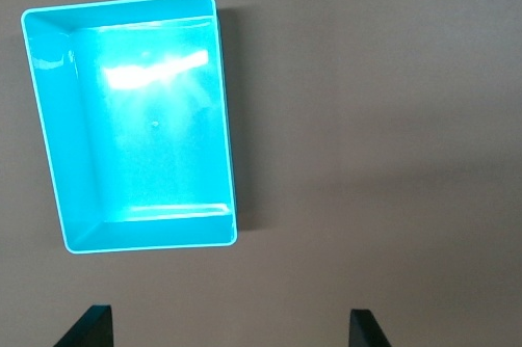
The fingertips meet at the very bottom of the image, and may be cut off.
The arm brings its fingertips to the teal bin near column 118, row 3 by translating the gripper 16 centimetres to the left, 25 centimetres up and 34 centimetres forward.
